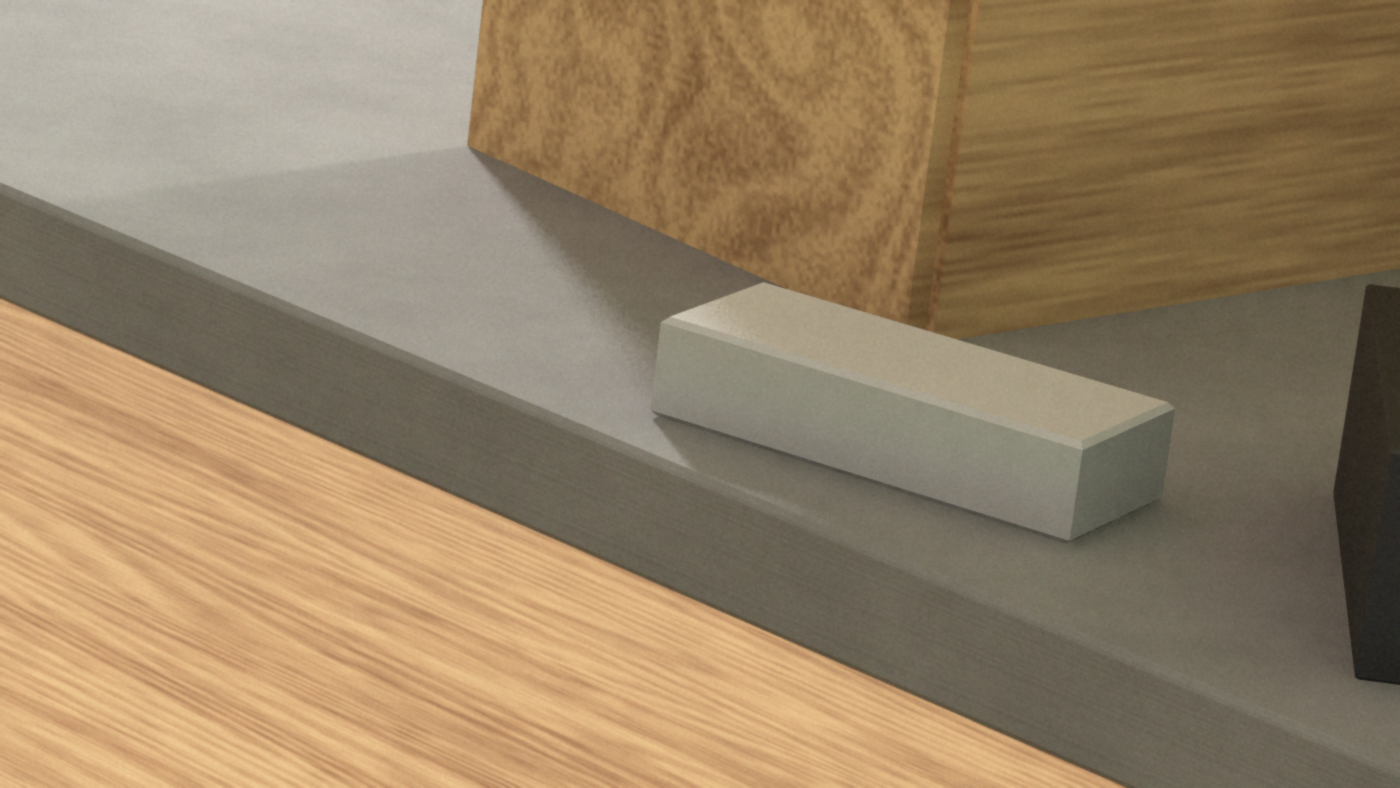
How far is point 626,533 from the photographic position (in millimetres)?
1375

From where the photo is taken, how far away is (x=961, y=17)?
1.447 meters

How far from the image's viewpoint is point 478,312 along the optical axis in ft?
4.767

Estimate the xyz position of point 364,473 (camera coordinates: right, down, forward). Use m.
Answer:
(-0.210, 0.050, 3.773)

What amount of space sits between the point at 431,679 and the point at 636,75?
193.6cm

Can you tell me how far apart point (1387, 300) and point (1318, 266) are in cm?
19.1

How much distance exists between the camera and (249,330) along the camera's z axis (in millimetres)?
1451

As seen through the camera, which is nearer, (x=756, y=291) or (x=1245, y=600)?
(x=1245, y=600)

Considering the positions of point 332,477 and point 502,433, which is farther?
point 332,477

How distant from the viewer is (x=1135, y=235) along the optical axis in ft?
4.948

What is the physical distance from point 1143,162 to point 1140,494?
6.22 inches

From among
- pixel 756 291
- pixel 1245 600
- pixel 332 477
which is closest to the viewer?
pixel 1245 600

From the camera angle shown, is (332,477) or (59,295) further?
(332,477)

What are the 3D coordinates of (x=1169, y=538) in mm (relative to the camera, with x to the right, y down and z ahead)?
(106, 33, 1354)

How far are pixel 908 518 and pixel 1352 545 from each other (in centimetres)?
9.9

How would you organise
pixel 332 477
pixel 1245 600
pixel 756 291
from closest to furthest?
pixel 1245 600
pixel 756 291
pixel 332 477

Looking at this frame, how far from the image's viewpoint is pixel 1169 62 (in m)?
1.496

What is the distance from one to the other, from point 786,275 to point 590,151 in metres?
0.079

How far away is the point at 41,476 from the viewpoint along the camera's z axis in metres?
3.698

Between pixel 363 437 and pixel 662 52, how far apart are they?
0.153 m

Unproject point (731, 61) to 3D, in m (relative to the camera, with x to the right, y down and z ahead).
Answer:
(0.008, -0.083, 1.505)

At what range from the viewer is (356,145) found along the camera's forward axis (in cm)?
157.7

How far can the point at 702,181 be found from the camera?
1.519 metres
